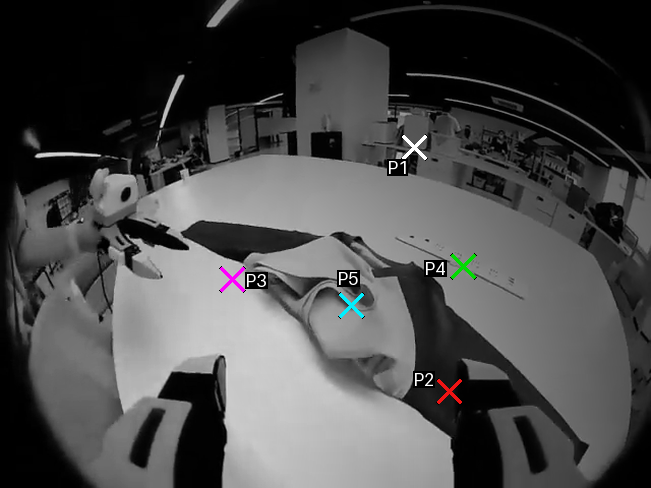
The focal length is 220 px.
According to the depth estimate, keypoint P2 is 173 mm from the camera.
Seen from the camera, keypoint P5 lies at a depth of 250 mm.
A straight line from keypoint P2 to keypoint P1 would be 2397 mm long.
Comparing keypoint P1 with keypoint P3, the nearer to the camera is keypoint P3.
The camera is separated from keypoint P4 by 354 mm.
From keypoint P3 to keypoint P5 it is 212 mm.
